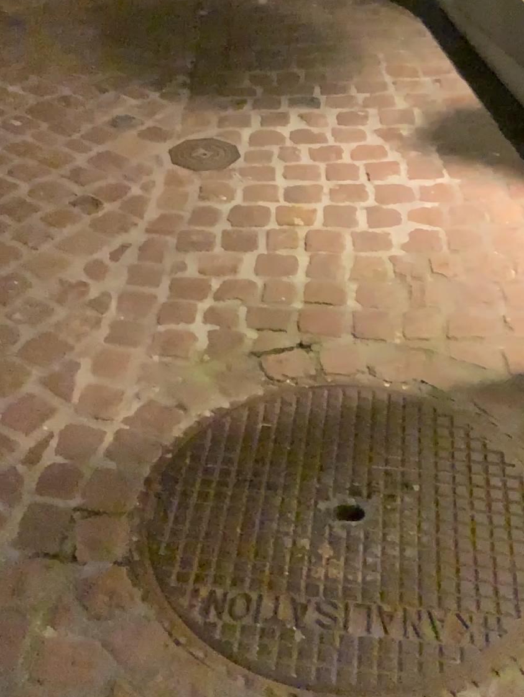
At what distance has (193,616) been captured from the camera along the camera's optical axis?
61.0 inches

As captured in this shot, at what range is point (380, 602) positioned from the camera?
1567 millimetres

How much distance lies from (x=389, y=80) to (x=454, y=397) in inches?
58.6

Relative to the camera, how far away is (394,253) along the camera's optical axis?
233cm

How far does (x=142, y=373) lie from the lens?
2.00 metres

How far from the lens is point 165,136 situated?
9.15 feet

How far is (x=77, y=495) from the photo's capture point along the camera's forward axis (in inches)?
68.7

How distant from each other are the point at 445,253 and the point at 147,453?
92 cm

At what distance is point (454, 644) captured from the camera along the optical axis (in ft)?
4.93

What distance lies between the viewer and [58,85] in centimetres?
299

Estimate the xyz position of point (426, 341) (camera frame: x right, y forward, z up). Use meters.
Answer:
(0.35, 2.08, 0.01)

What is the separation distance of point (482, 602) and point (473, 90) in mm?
1918

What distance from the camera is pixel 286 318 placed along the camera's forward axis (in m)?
2.15

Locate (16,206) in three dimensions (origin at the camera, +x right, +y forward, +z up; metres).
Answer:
(-0.61, 2.45, 0.35)

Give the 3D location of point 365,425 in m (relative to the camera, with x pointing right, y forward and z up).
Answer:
(0.20, 1.89, -0.15)

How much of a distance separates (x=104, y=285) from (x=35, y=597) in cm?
84
